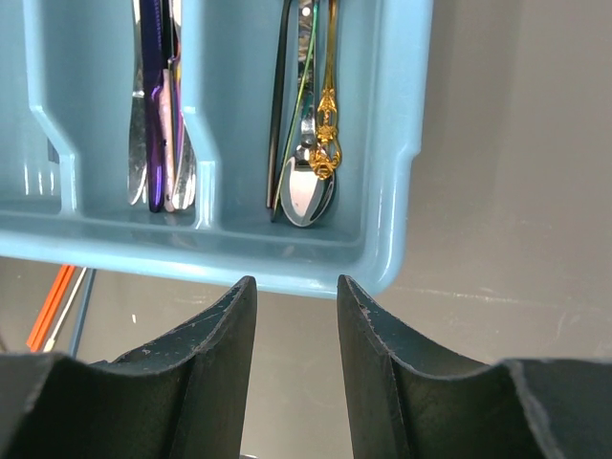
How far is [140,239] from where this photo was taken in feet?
0.848

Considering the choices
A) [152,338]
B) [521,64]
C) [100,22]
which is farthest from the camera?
[152,338]

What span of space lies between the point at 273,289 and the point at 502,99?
0.668 ft

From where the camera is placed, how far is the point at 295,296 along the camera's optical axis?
317 millimetres

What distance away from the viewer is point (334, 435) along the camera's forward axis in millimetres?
327

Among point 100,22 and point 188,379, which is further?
point 100,22

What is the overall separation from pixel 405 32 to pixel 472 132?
4.30 inches

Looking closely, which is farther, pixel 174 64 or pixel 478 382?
pixel 174 64

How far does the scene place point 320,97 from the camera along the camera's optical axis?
27.9 cm

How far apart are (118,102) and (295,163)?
161 millimetres

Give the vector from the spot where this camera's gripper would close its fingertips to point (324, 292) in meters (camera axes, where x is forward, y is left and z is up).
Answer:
(0.065, -0.014, -0.014)

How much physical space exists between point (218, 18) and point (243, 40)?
0.028 metres

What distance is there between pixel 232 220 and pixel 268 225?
2.8 centimetres

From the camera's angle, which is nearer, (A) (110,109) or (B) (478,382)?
(B) (478,382)

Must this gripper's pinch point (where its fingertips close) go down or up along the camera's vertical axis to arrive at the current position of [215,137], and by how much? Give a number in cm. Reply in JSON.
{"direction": "up", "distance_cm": 8.6}

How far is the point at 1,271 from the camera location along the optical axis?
0.391 metres

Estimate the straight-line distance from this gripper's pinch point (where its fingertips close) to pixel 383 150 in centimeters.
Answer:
9.3

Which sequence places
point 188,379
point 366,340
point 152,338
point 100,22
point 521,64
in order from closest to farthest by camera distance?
point 188,379
point 366,340
point 521,64
point 100,22
point 152,338

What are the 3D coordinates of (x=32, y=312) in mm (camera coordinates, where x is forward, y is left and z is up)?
(388, 286, -84)

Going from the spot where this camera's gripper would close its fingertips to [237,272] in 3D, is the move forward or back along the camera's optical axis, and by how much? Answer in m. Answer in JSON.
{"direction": "forward", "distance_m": 0.079}

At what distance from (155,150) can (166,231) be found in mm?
82

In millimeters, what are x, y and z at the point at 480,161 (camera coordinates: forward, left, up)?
(268, -125, 51)

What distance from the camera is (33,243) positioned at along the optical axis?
0.868 feet

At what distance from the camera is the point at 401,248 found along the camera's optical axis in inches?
8.10

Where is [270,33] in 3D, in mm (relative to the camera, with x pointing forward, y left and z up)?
(279, 27, 149)

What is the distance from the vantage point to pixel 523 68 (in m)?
0.252

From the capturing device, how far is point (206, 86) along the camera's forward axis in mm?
242
